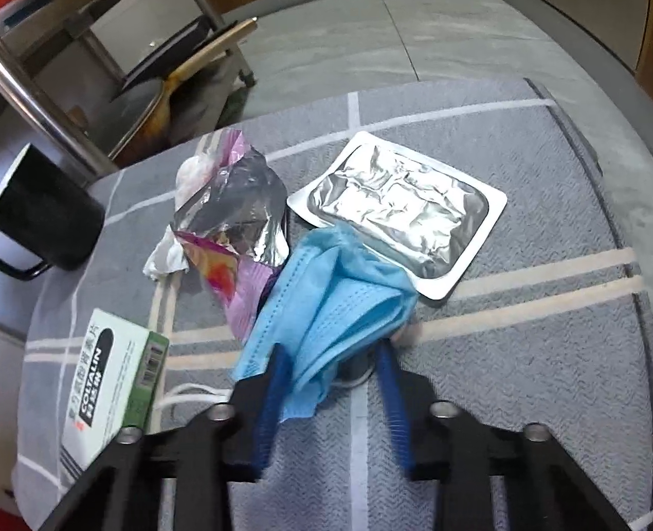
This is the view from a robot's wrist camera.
Am I right that pixel (319, 343) is closer to the camera than pixel (419, 174), or not? Write 1 for yes and 0 for no.
Answer:
1
How far does pixel (504, 214) lie from the point of view of this shot? Use cm. Leave out the unit.
Answer:
13.3
Where along the depth axis is pixel (505, 114), counting from the camera? Use cm. Leave out the unit.
Answer:
15.8
Tell me which of pixel (77, 202) and pixel (265, 178) sits nearer to the lens.
Answer:
pixel (265, 178)
I want to know how far pixel (475, 144) is from the camera. Use cm. Leave out the unit.
Answer:
15.6
how far pixel (265, 178) from pixel (419, 174)
Use cm. Leave out the unit.
Answer:
8.3
How far is pixel (504, 214) from pixel (319, 343)? Use cm. Leave out the unit.
Answer:
10.4
Any idea how far pixel (475, 144) is from pixel (77, 202)? Use cm. Leave out the unit.
Answer:
31.8
